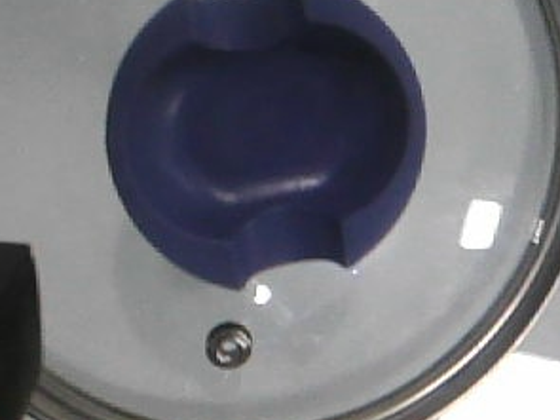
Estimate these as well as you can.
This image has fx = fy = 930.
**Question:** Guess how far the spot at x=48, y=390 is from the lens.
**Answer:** Approximately 236mm.

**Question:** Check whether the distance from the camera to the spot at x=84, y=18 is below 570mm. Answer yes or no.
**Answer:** Yes

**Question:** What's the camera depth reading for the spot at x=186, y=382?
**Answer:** 243mm, roughly.

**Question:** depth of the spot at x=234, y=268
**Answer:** The camera is 182mm from the spot at x=234, y=268.

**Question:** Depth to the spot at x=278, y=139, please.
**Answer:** Roughly 189mm from the viewpoint.

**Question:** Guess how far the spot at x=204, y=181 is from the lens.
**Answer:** That's 186mm.

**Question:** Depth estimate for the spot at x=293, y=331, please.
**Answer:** Depth: 244mm.

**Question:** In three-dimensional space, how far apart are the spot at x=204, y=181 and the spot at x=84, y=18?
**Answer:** I get 69mm.

